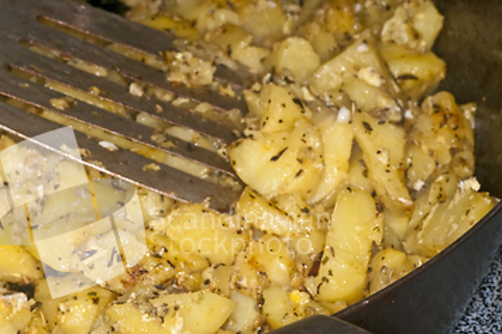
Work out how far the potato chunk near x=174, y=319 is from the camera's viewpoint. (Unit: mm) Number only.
316
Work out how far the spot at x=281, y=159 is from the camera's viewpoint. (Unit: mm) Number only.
343
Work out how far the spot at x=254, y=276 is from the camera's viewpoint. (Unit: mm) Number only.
335
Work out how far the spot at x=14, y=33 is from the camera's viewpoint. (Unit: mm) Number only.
370
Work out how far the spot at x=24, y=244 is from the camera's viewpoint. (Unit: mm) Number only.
340
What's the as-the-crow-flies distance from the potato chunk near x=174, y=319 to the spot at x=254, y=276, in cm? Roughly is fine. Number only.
4
